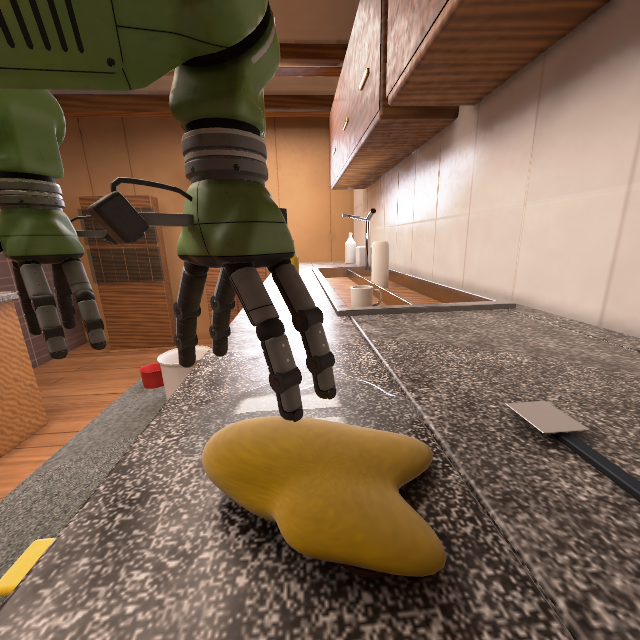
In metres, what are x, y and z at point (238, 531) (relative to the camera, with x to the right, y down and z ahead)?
(-0.062, 0.161, 0.229)

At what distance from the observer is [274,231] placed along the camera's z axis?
0.21 meters

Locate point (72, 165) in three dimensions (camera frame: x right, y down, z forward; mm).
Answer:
(-2685, -1676, 3272)

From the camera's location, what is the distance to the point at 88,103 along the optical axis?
9.411 ft

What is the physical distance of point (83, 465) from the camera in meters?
1.60

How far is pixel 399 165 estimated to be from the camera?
1.96 m

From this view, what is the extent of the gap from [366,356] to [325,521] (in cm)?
38.5

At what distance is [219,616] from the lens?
0.581ft

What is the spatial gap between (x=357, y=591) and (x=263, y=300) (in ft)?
0.63

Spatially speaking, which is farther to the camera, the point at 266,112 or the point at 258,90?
the point at 266,112

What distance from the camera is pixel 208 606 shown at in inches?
7.18

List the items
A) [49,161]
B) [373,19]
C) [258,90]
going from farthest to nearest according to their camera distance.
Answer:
1. [373,19]
2. [49,161]
3. [258,90]

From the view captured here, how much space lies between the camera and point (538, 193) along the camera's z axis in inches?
33.77

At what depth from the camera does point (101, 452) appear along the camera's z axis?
1701 millimetres

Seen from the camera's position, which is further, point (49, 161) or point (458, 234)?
point (458, 234)

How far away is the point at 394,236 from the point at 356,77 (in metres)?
0.94

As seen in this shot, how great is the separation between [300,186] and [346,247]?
1221 millimetres

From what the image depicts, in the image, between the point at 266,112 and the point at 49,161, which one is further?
the point at 266,112

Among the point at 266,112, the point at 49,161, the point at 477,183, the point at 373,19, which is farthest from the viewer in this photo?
the point at 266,112

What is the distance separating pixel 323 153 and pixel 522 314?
3.24 m

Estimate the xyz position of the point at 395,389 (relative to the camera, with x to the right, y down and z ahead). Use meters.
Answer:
(0.110, 0.101, 0.438)

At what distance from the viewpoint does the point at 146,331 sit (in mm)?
3443

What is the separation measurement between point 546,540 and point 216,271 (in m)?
3.60
